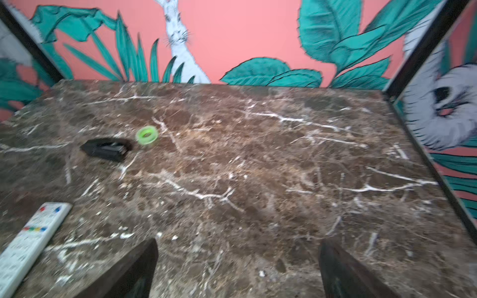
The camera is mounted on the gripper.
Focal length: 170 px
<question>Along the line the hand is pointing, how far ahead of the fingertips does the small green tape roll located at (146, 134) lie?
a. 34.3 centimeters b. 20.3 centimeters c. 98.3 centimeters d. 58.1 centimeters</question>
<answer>a</answer>
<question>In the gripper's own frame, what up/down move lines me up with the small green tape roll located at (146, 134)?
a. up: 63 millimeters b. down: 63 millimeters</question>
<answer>b</answer>
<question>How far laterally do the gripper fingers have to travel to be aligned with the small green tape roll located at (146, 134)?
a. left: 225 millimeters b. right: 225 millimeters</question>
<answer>a</answer>
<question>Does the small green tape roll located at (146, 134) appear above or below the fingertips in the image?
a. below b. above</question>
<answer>b</answer>
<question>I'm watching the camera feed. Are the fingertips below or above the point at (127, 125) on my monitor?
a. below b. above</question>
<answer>a</answer>
